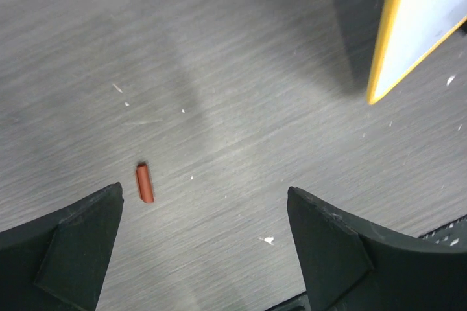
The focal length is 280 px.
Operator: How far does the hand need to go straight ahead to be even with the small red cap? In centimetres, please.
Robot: 8.6 centimeters
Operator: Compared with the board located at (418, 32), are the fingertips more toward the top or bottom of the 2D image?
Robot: bottom
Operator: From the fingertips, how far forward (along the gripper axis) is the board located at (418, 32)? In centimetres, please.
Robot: 12.9 centimeters
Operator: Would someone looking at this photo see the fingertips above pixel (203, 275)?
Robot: yes
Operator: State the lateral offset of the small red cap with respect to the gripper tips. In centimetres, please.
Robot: 6.5 centimeters left
